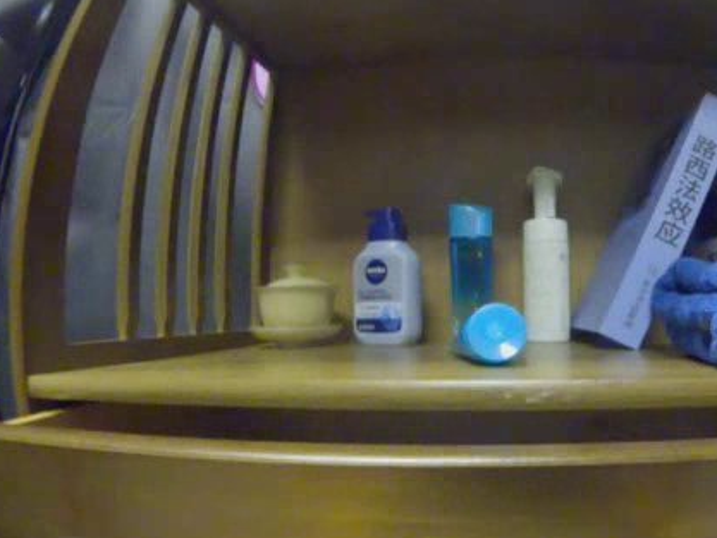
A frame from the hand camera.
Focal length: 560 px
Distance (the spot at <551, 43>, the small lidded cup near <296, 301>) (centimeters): 42.7
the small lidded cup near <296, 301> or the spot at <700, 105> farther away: small lidded cup near <296, 301>
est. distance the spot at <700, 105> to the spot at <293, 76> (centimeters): 49.0
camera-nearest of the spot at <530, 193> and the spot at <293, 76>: spot at <530, 193>
